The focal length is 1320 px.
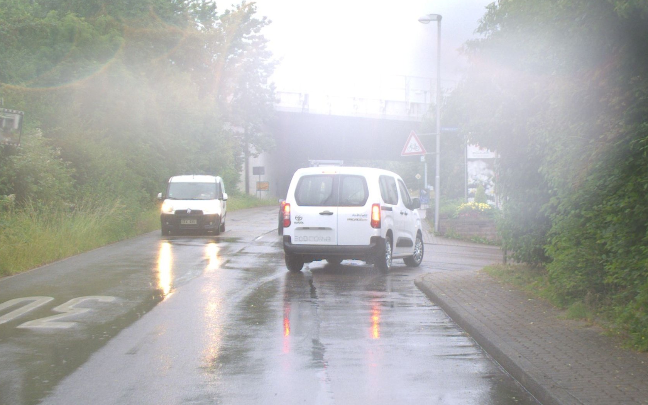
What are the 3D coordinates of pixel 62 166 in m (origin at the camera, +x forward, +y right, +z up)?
(28.99, -5.72, 0.78)

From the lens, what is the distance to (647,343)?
35.7 feet

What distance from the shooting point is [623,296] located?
1306cm

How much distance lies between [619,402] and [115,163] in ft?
94.1

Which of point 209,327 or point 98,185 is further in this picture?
point 98,185

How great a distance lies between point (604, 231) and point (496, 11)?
4.58 metres

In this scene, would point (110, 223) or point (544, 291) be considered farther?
point (110, 223)

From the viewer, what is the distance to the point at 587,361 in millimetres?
10181

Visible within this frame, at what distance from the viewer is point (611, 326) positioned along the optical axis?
12.4 meters

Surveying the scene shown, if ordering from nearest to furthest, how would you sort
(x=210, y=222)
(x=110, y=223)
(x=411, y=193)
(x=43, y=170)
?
(x=411, y=193)
(x=43, y=170)
(x=110, y=223)
(x=210, y=222)

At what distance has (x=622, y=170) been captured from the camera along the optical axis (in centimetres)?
1212

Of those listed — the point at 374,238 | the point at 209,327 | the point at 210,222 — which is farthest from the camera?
the point at 210,222

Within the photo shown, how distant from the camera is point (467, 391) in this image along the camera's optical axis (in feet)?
31.5

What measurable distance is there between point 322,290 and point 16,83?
10.1 meters

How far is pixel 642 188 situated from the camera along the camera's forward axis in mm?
11970

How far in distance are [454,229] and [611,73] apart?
1038 inches

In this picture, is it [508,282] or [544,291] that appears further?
[508,282]

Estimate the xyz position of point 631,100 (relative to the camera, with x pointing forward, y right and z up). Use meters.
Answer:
(12.07, 2.82, 0.92)

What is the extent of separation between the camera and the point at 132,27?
5583cm

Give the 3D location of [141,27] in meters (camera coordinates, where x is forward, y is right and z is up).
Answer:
(56.39, -7.80, 7.39)

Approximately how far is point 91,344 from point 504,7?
2043 centimetres

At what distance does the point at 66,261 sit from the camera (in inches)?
997

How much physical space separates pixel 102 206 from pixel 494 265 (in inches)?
589
